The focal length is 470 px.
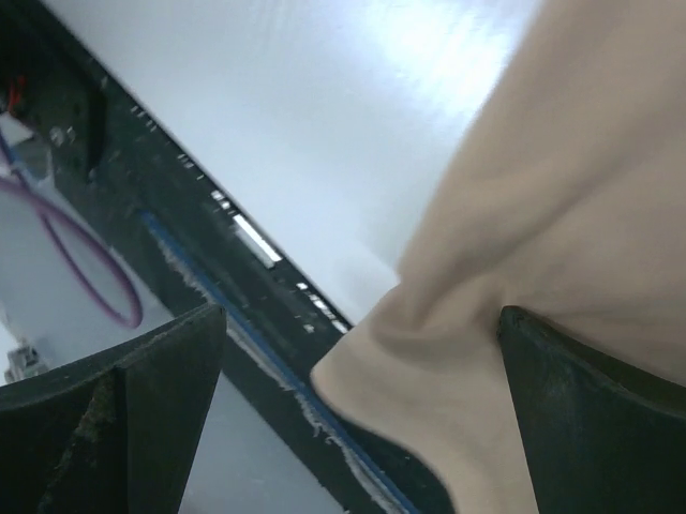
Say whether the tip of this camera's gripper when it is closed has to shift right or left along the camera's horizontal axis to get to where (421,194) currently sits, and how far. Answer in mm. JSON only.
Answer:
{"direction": "right", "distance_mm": 20}

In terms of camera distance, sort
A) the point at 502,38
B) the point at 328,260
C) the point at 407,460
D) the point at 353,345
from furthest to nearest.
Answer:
the point at 407,460 > the point at 328,260 > the point at 353,345 > the point at 502,38

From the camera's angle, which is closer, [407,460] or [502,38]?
[502,38]

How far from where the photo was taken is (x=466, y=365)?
0.159 m

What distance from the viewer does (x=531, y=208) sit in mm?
123

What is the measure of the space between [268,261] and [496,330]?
0.116 meters

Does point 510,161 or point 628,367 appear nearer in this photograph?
point 628,367

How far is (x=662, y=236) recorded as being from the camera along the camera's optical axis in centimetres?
10.8

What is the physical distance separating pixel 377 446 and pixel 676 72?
0.645ft

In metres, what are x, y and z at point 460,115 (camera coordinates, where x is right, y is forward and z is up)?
(0.035, 0.134, 0.042)

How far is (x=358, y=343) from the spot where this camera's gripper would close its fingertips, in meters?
0.026

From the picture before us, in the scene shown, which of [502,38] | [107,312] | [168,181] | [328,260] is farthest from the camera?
[107,312]

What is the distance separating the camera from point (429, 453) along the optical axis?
7.26 inches

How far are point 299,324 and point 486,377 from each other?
0.327ft

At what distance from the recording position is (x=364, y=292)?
19.2 cm

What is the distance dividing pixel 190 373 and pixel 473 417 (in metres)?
0.103

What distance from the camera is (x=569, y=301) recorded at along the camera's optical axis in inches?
4.97

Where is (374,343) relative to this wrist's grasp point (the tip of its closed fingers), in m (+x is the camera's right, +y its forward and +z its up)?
(0.005, 0.018, -0.013)

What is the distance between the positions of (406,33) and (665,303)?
0.337ft

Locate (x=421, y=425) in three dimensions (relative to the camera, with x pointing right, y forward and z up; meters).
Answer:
(0.031, 0.182, -0.067)

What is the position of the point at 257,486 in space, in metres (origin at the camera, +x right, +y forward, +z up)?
(-0.061, 0.342, -0.167)

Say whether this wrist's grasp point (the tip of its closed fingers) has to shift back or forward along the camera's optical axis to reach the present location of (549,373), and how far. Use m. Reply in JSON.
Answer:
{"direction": "back", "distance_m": 0.048}

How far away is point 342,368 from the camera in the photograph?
0.182 meters

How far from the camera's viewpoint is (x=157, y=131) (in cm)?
23.8

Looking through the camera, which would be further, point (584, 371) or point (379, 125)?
point (379, 125)

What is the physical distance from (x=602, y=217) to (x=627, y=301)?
0.078 ft

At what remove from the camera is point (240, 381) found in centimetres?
28.5
